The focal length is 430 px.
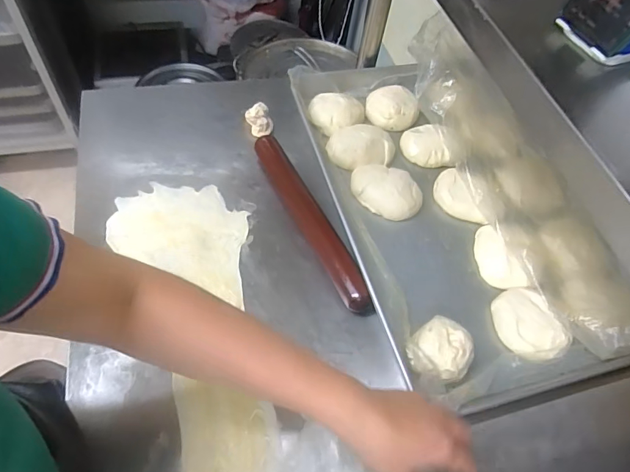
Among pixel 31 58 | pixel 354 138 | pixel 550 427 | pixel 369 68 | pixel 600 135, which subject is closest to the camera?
pixel 600 135

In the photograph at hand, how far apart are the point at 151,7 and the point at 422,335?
6.866ft

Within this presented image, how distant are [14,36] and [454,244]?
143.7cm

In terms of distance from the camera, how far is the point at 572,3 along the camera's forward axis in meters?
0.449

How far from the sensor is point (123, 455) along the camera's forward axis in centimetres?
45.8

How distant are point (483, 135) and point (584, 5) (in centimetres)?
35.4

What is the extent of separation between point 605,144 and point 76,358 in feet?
2.090

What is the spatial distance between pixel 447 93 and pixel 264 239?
1.328 ft

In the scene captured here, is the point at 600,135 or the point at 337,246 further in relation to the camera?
the point at 337,246

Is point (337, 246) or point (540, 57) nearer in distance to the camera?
point (540, 57)

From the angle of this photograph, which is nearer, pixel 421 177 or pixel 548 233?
pixel 548 233

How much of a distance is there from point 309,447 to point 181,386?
0.171m

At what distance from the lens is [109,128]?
824 millimetres

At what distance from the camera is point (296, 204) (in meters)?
0.665

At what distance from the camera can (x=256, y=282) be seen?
588 mm

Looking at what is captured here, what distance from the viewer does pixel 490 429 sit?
0.521 metres

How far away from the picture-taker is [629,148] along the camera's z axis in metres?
0.452

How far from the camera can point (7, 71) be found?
138.9cm

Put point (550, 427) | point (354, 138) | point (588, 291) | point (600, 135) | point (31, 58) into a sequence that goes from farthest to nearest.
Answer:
point (31, 58), point (354, 138), point (588, 291), point (550, 427), point (600, 135)

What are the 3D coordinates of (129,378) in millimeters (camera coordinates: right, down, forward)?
(-220, 169, 506)

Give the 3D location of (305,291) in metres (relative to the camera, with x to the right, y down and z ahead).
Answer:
(-0.013, 0.076, 0.593)

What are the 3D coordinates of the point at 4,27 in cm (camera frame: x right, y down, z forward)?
(-93.1, -62.6, 128.9)

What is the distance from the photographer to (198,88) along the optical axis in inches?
32.35
